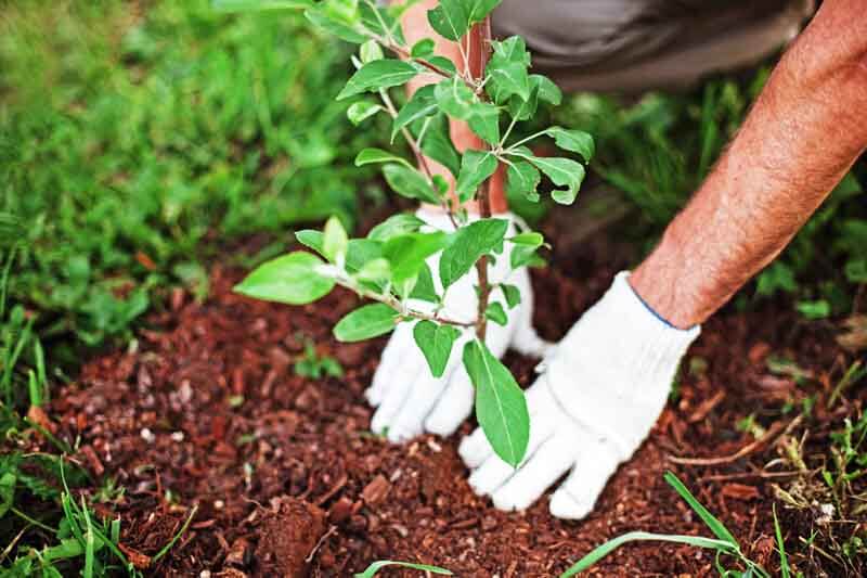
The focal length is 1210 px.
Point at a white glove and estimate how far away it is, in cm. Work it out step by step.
Pixel: (587, 407)
Edge pixels: (505, 509), (657, 318)
Size in pixels = sqrt((657 - 505)^2 + (509 - 318)^2) = 244 px
Actual size: about 21.5 cm
Depth = focal length * actual size / size in pixels = 1210 * 21.5 / 244 = 106.6 cm
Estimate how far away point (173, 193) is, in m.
1.340
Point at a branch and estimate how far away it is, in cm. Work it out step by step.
Pixel: (399, 305)
Edge pixels: (335, 280), (470, 326)
Size in pixels = sqrt((470 - 335)^2 + (326 - 280)^2) = 143 px
Actual size: about 10.2 cm
Depth = focal length * actual size / size in pixels = 1210 * 10.2 / 143 = 86.3 cm
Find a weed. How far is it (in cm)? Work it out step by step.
Pixel: (710, 543)
Edge pixels: (569, 567), (784, 552)
Size in pixels = sqrt((784 - 569)^2 + (567 - 552)^2) = 216 px
Actual size: about 17.0 cm
Depth = focal length * actual size / size in pixels = 1210 * 17.0 / 216 = 95.2 cm
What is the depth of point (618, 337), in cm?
105.6
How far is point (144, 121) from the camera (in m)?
1.469
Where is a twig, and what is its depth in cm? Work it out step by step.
Pixel: (482, 195)
Edge pixels: (482, 342), (489, 16)
Size in pixels = sqrt((489 - 482)^2 + (342 - 16)^2) = 326 px
Actual size: about 25.8 cm
Depth = focal length * actual size / size in pixels = 1210 * 25.8 / 326 = 95.8 cm
